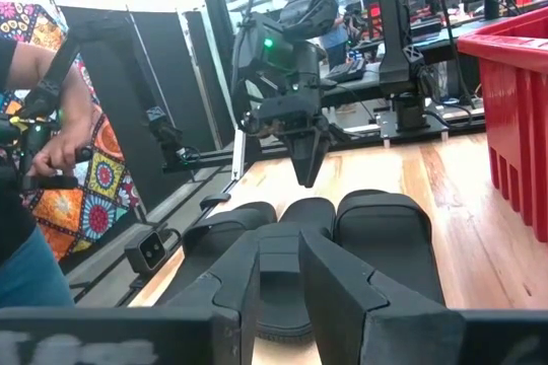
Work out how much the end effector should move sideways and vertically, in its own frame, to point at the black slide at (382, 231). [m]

right 0.13, then down 0.12

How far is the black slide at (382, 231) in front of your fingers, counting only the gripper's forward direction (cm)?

22

